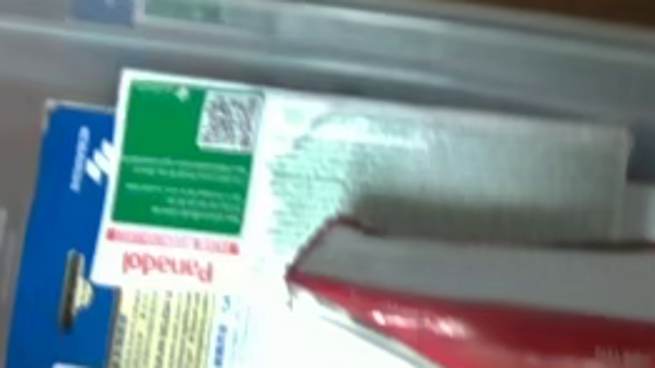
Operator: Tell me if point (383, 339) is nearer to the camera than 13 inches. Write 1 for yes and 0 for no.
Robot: 1
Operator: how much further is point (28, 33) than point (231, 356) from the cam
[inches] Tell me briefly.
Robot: Point (28, 33) sits 2.4 inches further back.
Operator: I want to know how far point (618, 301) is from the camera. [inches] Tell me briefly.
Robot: Roughly 5.4 inches.
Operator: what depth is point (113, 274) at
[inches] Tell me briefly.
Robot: Point (113, 274) sits about 7.8 inches away.
